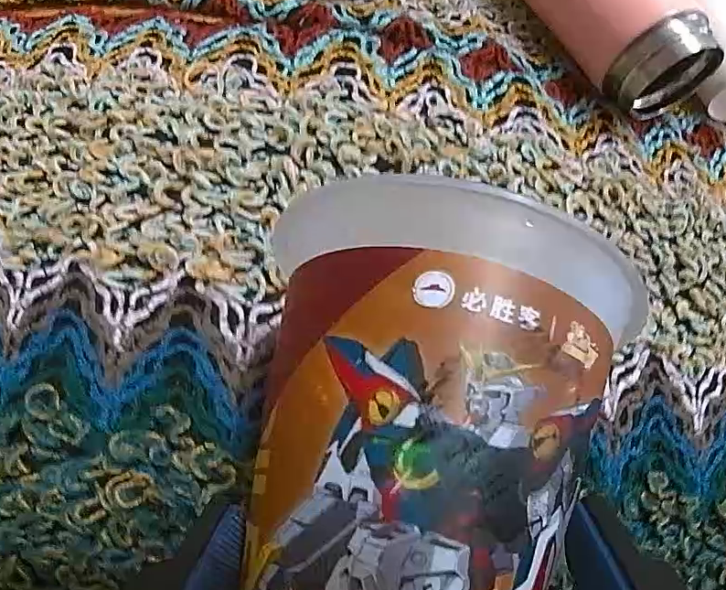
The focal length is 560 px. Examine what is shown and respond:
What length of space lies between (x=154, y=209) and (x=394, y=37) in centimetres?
12.2

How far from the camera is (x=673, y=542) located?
6.27 inches

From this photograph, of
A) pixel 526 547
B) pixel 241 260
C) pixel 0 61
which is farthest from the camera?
pixel 0 61

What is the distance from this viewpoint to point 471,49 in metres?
0.223

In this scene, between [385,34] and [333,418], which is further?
[385,34]

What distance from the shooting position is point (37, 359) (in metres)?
0.155

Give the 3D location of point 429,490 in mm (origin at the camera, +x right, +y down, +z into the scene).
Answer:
(10, 30, 84)

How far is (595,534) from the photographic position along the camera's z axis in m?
0.089

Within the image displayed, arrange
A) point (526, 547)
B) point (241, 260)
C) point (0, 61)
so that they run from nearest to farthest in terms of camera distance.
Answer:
point (526, 547) < point (241, 260) < point (0, 61)

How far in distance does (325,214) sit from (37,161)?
13.3 cm

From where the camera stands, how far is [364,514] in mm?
84

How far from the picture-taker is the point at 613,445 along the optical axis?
0.563ft

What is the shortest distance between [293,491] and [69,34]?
0.222 m

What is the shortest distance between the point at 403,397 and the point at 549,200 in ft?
0.459

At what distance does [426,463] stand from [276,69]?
0.578 ft

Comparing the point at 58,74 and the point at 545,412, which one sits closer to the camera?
the point at 545,412

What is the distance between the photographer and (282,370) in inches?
4.16

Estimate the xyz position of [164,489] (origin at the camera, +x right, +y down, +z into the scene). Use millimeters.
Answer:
(-58, 54, 146)

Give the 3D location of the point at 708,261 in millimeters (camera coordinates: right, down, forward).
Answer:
(146, -18, 207)

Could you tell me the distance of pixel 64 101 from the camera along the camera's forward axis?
0.626 feet

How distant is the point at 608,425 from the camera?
174 millimetres

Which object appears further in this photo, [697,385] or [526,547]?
[697,385]
